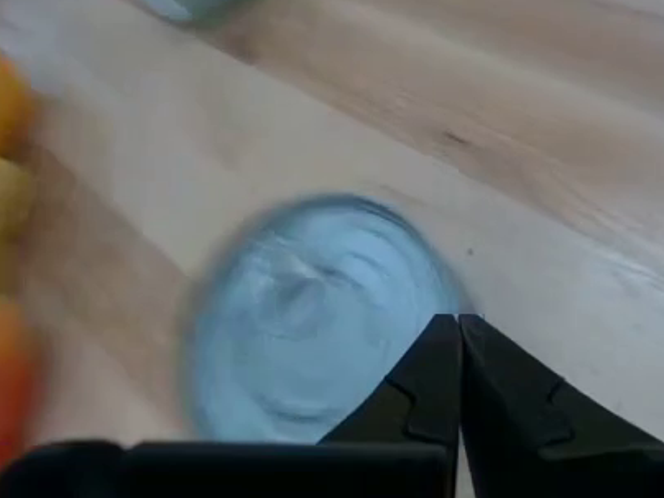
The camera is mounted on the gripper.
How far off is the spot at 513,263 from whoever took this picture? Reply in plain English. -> 160 mm, roughly.
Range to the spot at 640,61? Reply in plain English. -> The spot at 640,61 sits about 160 mm away.
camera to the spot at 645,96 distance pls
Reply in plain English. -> Looks like 156 mm.
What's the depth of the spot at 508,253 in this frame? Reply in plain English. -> The camera is 162 mm from the spot at 508,253.
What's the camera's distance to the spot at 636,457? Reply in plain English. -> 36 mm, roughly.
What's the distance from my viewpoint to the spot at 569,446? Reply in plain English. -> Looks like 54 mm.
